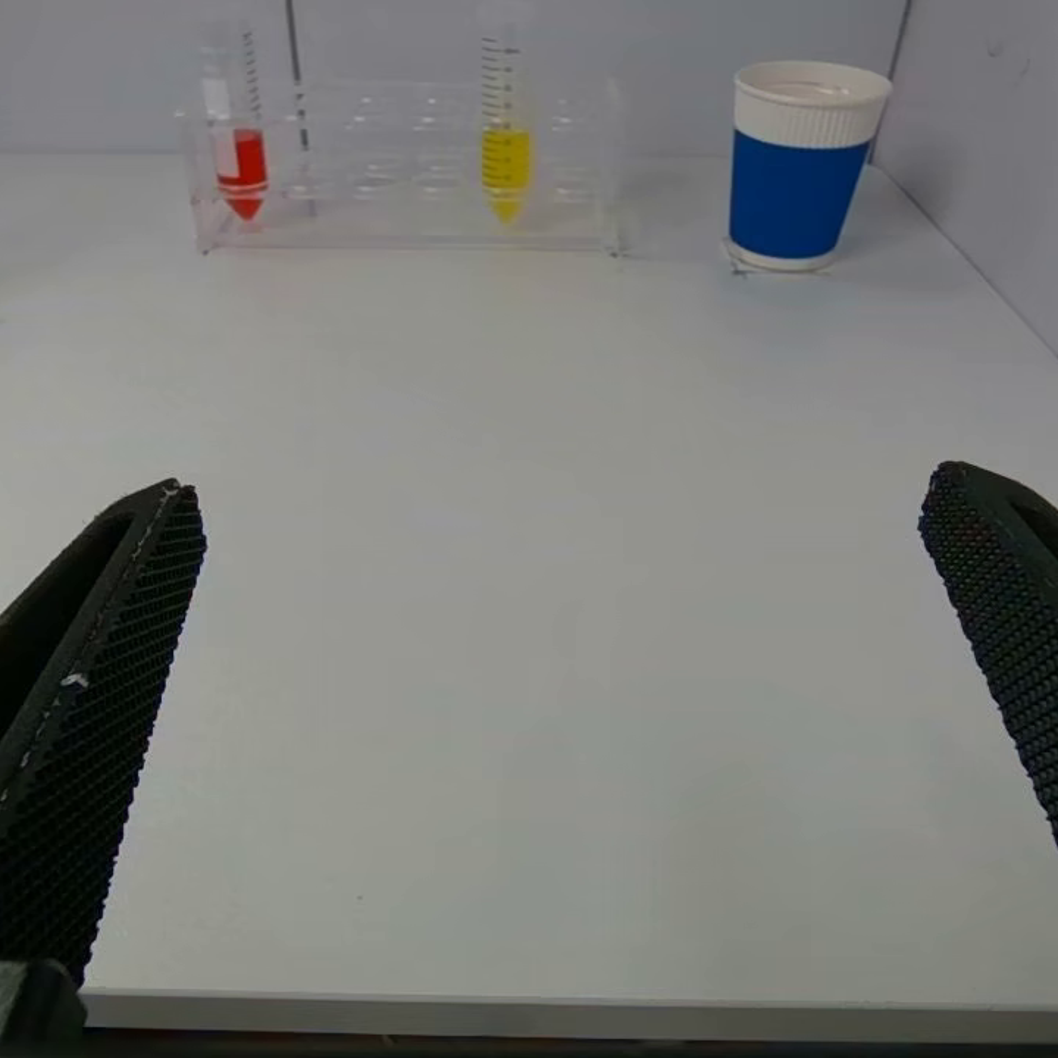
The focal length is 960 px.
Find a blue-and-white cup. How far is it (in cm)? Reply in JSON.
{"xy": [811, 105], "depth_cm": 45.5}
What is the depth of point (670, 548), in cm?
33.6
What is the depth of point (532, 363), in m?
0.438
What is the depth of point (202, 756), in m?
0.265
